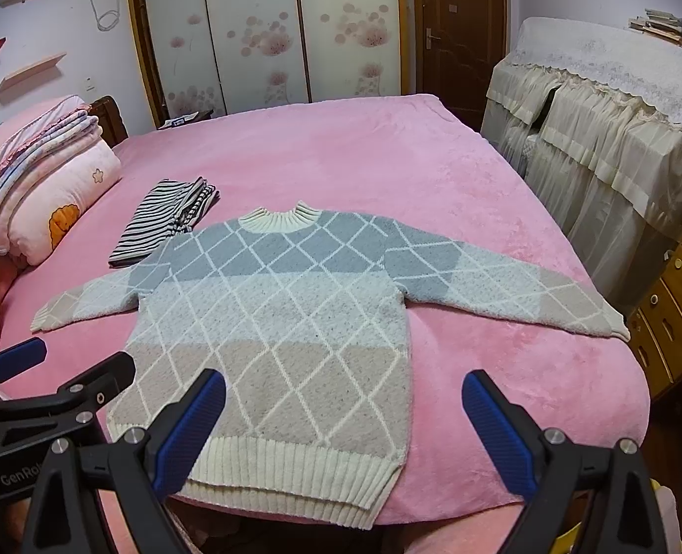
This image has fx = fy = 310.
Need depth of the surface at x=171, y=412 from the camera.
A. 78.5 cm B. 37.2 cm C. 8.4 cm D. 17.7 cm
C.
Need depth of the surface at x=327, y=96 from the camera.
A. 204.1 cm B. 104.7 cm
A.
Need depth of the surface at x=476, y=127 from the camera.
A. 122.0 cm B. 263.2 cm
B.
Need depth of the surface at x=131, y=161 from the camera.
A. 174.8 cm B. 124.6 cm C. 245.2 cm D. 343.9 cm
B.
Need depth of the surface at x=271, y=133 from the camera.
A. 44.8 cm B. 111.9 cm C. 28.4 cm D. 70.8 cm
B.
